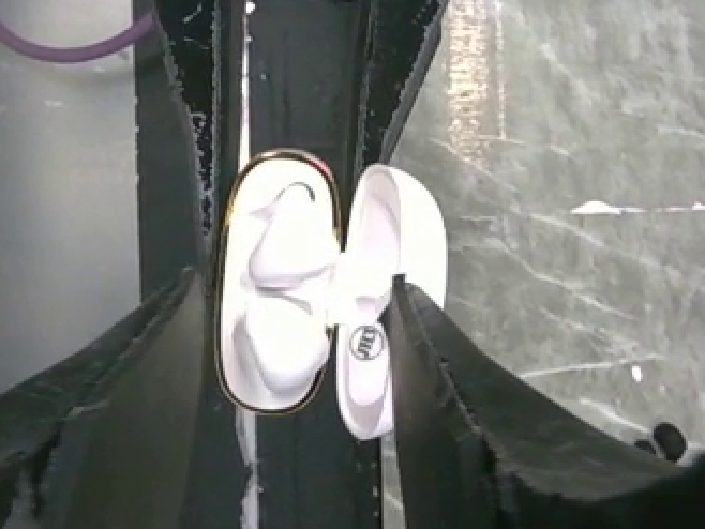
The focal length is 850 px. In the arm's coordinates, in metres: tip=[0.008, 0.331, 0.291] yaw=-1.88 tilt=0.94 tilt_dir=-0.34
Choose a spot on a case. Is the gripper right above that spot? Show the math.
Case: pixel (243, 384)
Where the gripper would land: (292, 296)
Gap right in the picture ≈ -0.011 m
Gap up in the picture ≈ -0.019 m
Picture right, in the arm's axes = (cos(yaw), sin(yaw)) = (cos(-1.88), sin(-1.88)) = (-0.304, -0.953)
Picture up, in the arm's axes = (-sin(yaw), cos(yaw)) = (0.953, -0.304)
Move = gap right × picture right + gap up × picture up = -0.011 × (-0.304, -0.953) + (-0.019) × (0.953, -0.304) = (-0.015, 0.016) m
Goal = tip + move = (0.008, 0.331) + (-0.015, 0.016) = (-0.007, 0.347) m
Length of the move = √((-0.015)² + 0.016²) = 0.022 m
Lined up (within 0.02 m)? 0.022 ≥ 0.02, so no
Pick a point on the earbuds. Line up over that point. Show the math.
Earbuds: pixel (281, 273)
Where the gripper would land: (292, 296)
Gap right in the picture ≈ -0.002 m
Gap up in the picture ≈ 0.004 m
Picture right, in the arm's axes = (cos(yaw), sin(yaw)) = (cos(-1.88), sin(-1.88)) = (-0.304, -0.953)
Picture up, in the arm's axes = (-sin(yaw), cos(yaw)) = (0.953, -0.304)
Move = gap right × picture right + gap up × picture up = -0.002 × (-0.304, -0.953) + 0.004 × (0.953, -0.304) = (0.004, 0.001) m
Goal = tip + move = (0.008, 0.331) + (0.004, 0.001) = (0.012, 0.332) m
Length of the move = √(0.004² + 0.001²) = 0.004 m
Already lined up (within 0.02 m)? 0.004 < 0.02, so yes
